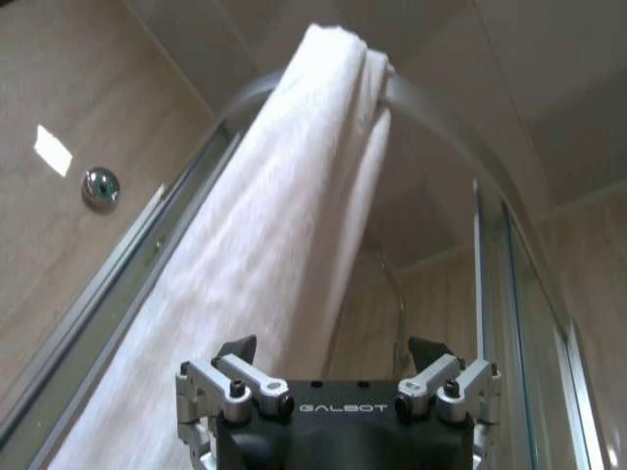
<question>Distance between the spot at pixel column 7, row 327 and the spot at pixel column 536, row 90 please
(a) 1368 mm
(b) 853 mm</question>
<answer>a</answer>
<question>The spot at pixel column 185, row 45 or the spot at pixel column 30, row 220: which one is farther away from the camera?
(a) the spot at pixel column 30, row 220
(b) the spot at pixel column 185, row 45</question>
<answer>b</answer>
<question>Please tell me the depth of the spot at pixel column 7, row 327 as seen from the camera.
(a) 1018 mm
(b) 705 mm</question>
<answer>b</answer>
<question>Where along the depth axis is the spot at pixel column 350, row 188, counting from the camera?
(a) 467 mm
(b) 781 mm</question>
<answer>a</answer>
